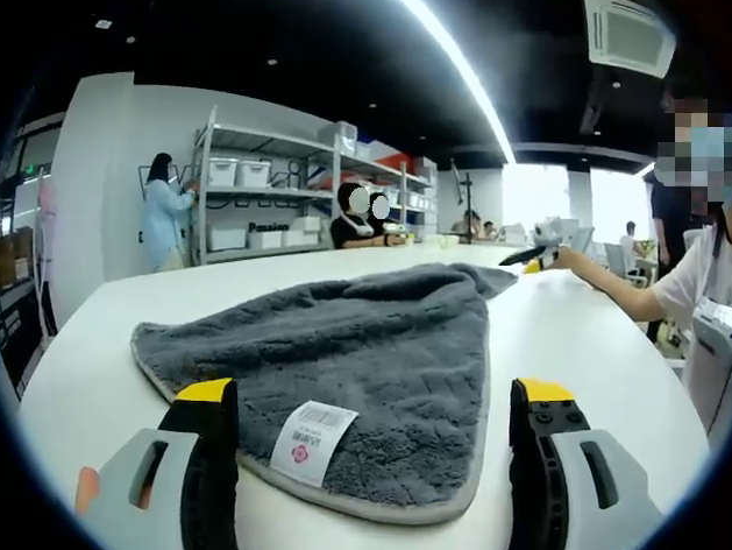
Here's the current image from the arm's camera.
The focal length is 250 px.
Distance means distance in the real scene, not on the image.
Input: Work out how far the point at <447, 184> is from the point at <312, 344>. No need to be exact. Don't use digits.
Output: six hundred nineteen centimetres
Input: How far does the camera sit from the point at <279, 153>? No need to be exact. Don't use digits.
Output: two hundred fifty-five centimetres
Input: The point at <473, 449> nearer to the lens than the point at <312, 344>? (Y/N)
Output: Y
Input: Depth to the point at <530, 303>, please. No need to be exact. Don't use digits.
Output: thirty-four centimetres
Input: Estimate depth: the point at <447, 184>. No need to be exact. Don't use digits.
Output: five hundred fifty-seven centimetres
Input: Need to know the nearer one: the point at <310, 212> or the point at <207, 183>.
Output: the point at <207, 183>
